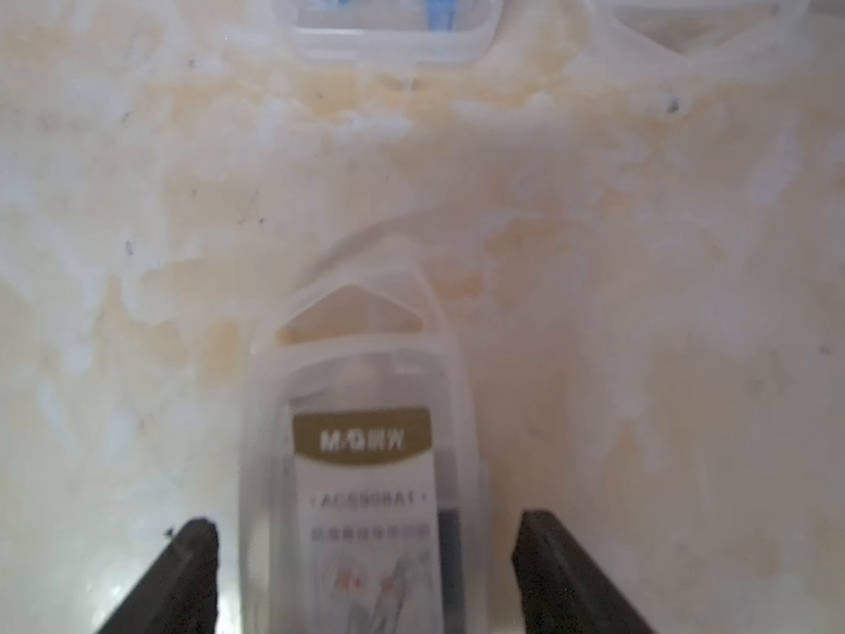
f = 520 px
Give me the fingertip distance to the compass set case at [363, 446].
A) 0.022m
B) 0.012m
C) 0.003m
D) 0.006m
A
